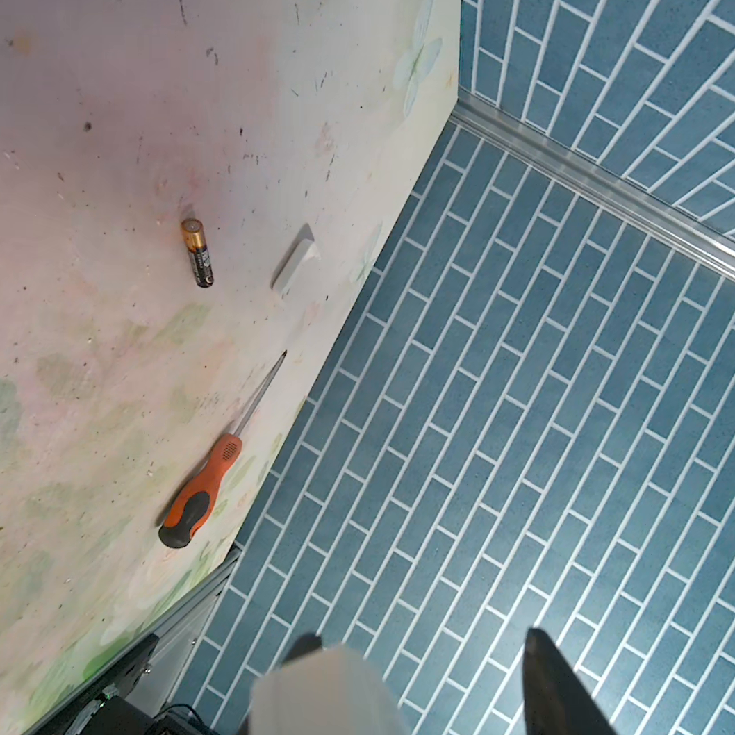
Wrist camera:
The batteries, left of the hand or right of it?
left
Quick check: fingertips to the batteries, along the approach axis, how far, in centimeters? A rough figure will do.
20
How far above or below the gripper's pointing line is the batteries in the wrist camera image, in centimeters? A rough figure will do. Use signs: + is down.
-3
